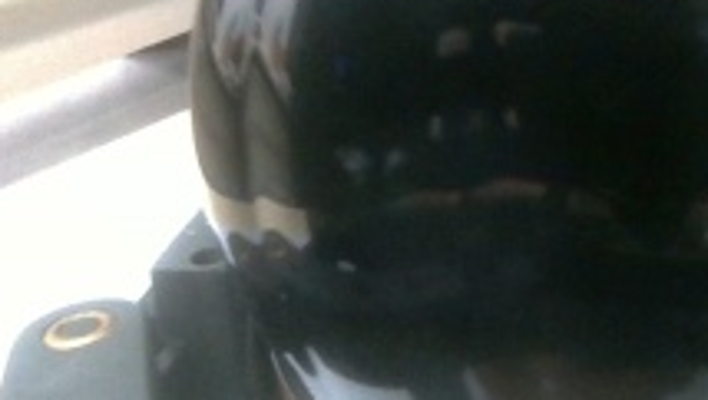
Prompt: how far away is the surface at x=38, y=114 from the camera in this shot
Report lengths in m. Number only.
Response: 1.530

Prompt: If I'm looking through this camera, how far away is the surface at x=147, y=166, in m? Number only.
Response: 0.387

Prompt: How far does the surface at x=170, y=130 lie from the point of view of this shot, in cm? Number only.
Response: 41.8

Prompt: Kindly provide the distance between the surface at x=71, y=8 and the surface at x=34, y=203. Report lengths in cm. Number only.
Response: 119.8

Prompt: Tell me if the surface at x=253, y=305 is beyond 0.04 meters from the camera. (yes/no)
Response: yes

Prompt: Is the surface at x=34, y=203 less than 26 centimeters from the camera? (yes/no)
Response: no

